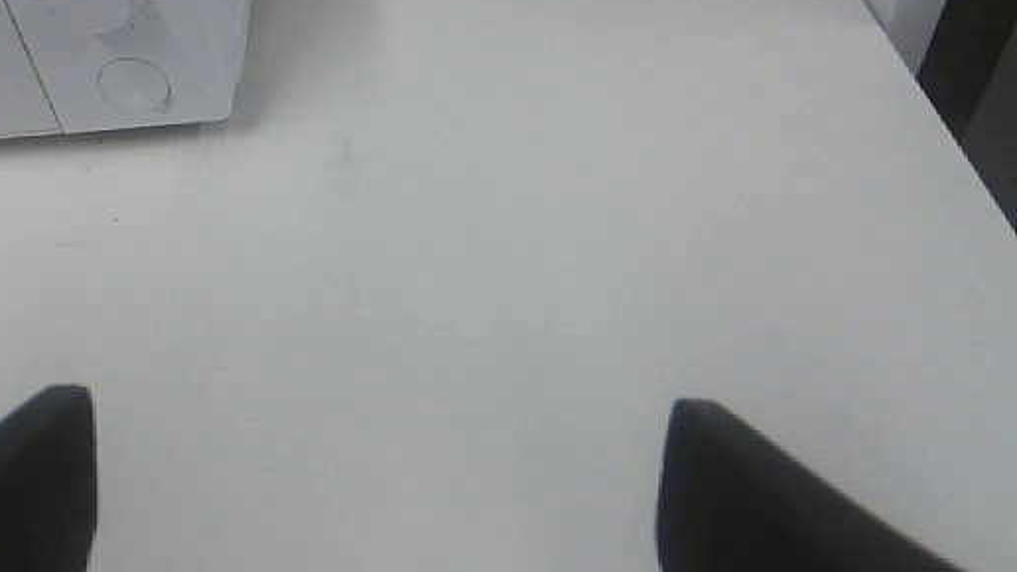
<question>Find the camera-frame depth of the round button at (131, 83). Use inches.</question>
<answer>I'd say 19.7 in.</answer>
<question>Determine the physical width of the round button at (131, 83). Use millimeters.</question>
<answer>I'd put it at 34 mm.</answer>
